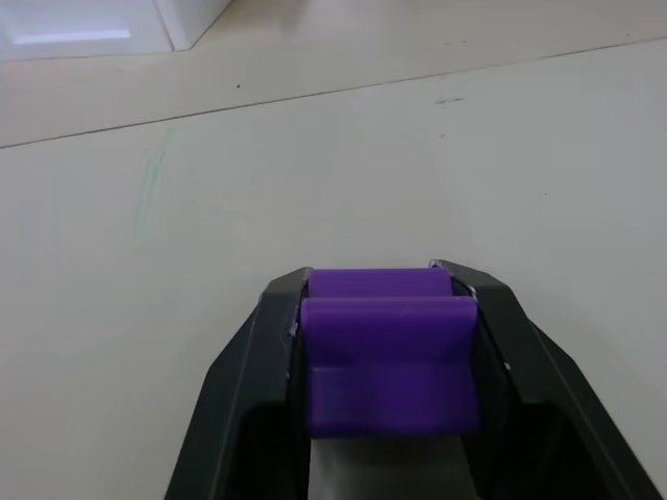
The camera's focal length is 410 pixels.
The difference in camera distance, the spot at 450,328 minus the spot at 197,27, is -16.3 cm.
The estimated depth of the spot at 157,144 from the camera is 16.4 cm.
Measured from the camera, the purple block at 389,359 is 6.9 cm away.
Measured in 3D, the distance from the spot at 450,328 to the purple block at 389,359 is 1.2 cm.
